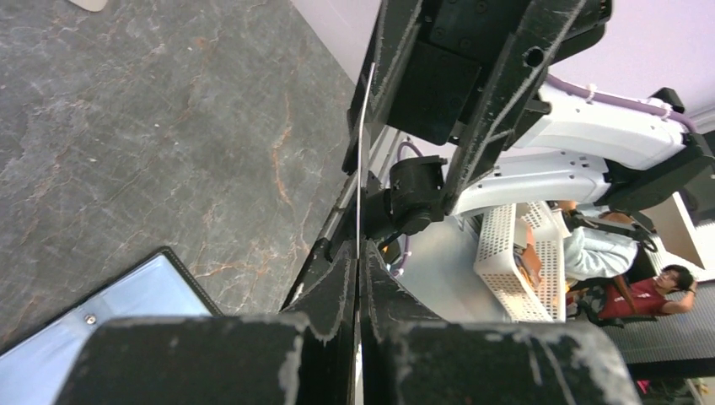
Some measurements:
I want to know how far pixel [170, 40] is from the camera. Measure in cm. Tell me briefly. Pixel [170, 40] appears at a camera distance of 40.8 centimeters.
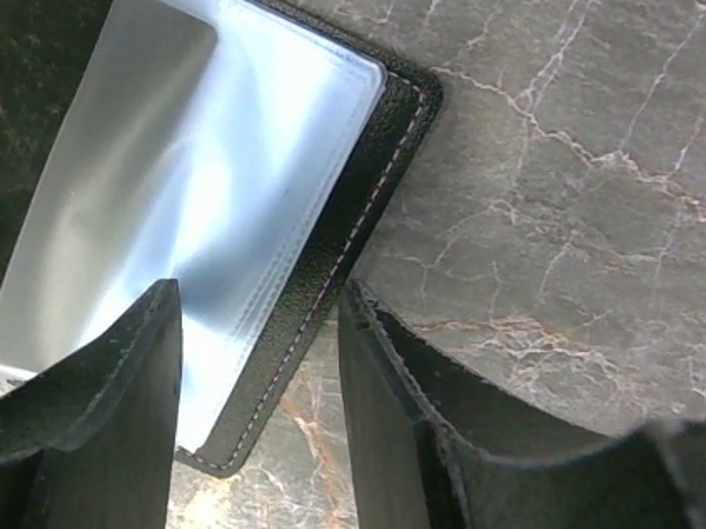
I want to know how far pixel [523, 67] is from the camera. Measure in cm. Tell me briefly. Pixel [523, 67] appears at a camera distance of 13.9 centimeters.
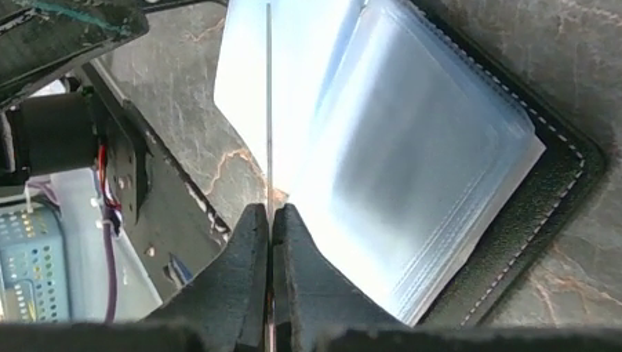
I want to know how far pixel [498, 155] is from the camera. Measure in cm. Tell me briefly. Pixel [498, 155] appears at a camera distance of 13.8 centimeters.
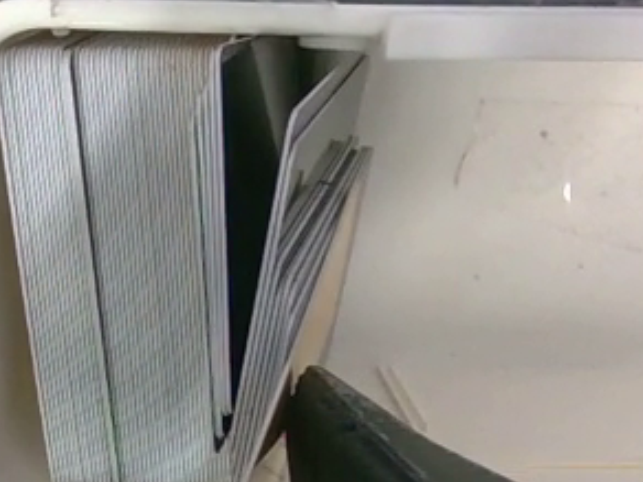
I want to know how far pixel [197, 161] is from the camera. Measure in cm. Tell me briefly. Pixel [197, 161] appears at a camera distance of 15.9 centimeters.
